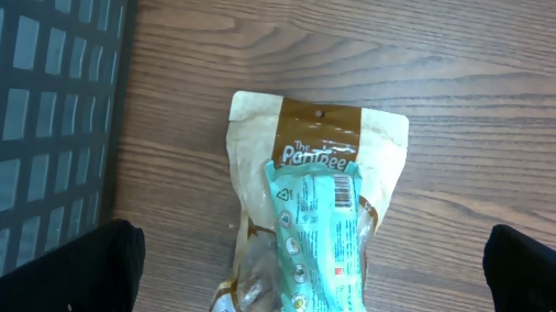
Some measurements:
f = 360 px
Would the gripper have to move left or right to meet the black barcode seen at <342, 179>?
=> Right.
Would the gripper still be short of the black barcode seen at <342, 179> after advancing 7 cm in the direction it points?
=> Yep.
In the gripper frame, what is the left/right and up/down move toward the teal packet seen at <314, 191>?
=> Right by 0.4 cm / down by 9.6 cm.
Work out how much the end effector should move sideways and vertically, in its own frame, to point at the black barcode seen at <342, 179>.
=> Right by 2.5 cm / down by 9.4 cm.
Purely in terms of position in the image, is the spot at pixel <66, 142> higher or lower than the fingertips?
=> Higher.
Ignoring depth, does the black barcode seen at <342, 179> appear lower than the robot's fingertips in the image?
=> Nope.
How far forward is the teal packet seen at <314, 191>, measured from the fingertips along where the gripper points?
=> 14.3 cm.
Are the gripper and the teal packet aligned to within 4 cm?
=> Nope.
